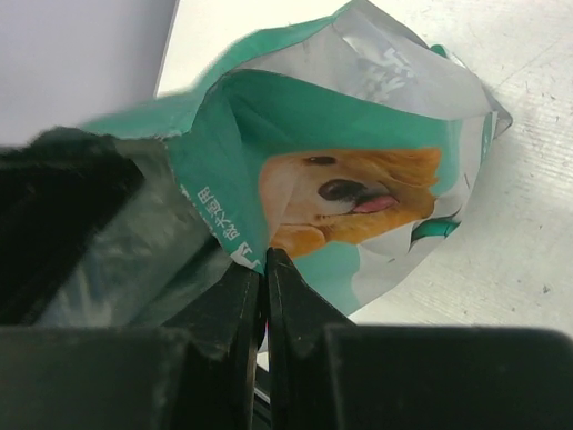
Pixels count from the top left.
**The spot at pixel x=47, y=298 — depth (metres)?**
0.136 m

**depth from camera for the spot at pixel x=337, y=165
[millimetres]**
183 mm

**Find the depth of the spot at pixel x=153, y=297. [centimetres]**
15.6 cm

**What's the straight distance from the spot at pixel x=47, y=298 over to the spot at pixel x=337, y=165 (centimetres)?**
11.7 cm

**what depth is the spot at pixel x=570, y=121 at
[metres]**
0.358 m

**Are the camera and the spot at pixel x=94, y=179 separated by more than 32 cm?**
Nope

